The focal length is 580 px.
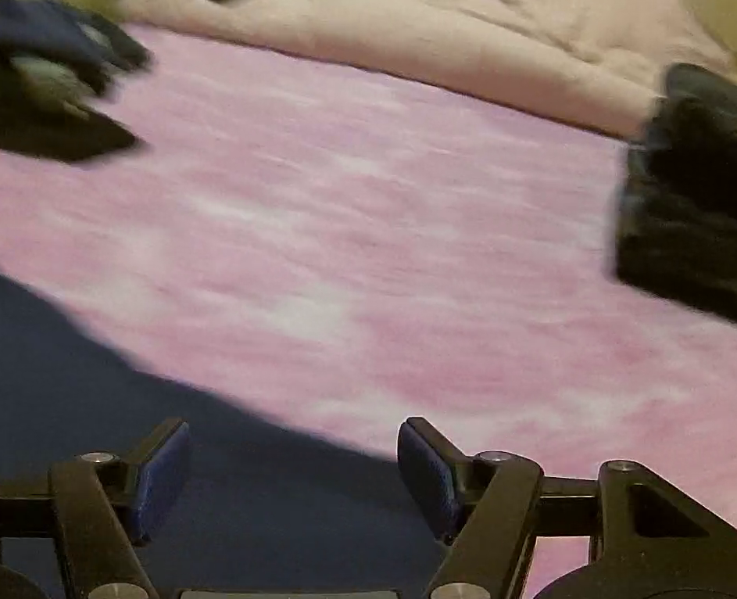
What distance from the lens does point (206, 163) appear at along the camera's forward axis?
574mm

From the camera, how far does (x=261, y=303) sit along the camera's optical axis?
40.8 centimetres

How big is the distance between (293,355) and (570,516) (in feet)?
0.960

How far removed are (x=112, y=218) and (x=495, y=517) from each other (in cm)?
45.9

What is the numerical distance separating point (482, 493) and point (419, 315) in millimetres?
339

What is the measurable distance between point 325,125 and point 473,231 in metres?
0.278

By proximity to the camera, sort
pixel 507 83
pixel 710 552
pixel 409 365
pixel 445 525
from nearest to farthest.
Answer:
pixel 710 552 → pixel 445 525 → pixel 409 365 → pixel 507 83

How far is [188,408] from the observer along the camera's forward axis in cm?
28.3

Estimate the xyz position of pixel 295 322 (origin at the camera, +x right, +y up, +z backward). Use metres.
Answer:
(-0.050, -0.016, -0.398)

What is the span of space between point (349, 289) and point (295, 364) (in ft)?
0.316

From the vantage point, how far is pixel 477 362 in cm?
39.8

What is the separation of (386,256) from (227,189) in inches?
6.66

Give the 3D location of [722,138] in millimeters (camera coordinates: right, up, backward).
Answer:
(303, 131, -411)

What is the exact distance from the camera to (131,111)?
67.5 centimetres

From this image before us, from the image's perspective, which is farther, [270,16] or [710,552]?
[270,16]

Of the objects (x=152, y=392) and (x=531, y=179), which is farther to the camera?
(x=531, y=179)

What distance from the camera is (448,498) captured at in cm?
9.5

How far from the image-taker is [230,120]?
0.688 meters

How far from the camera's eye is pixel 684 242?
46.2cm

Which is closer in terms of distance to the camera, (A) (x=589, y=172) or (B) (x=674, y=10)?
(A) (x=589, y=172)

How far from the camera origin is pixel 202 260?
43.5 cm

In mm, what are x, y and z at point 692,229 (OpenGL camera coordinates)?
(287, 59, -453)

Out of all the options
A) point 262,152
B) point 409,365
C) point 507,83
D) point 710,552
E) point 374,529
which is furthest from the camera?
point 507,83
